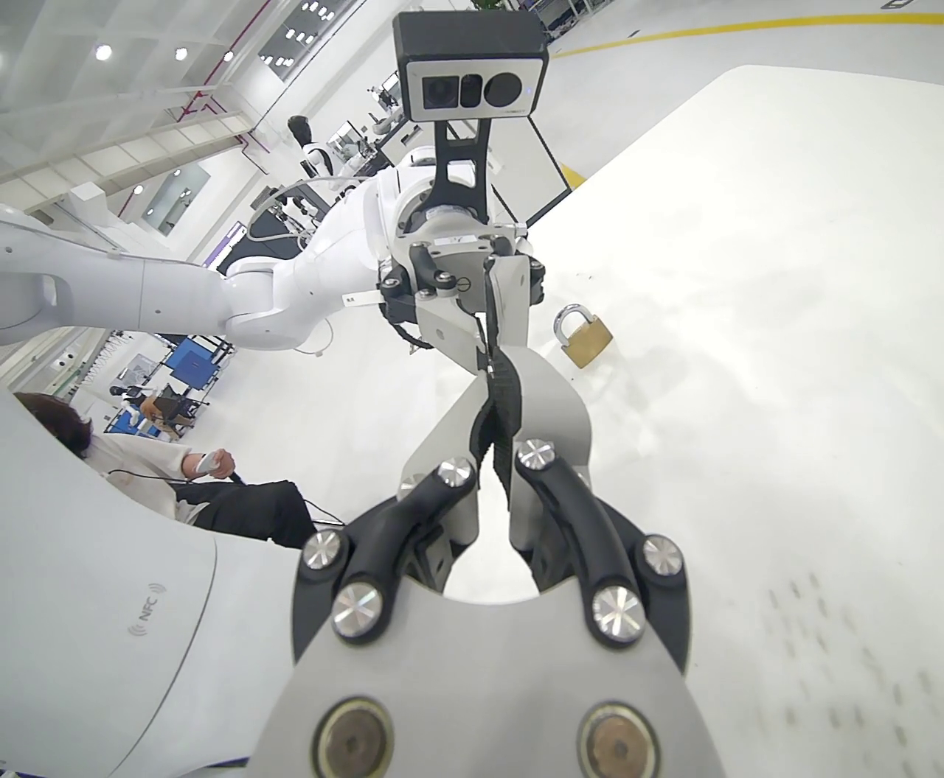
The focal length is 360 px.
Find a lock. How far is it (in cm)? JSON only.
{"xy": [585, 340], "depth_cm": 33.1}
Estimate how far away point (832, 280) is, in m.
0.234
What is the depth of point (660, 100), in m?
2.153
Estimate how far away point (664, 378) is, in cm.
27.5
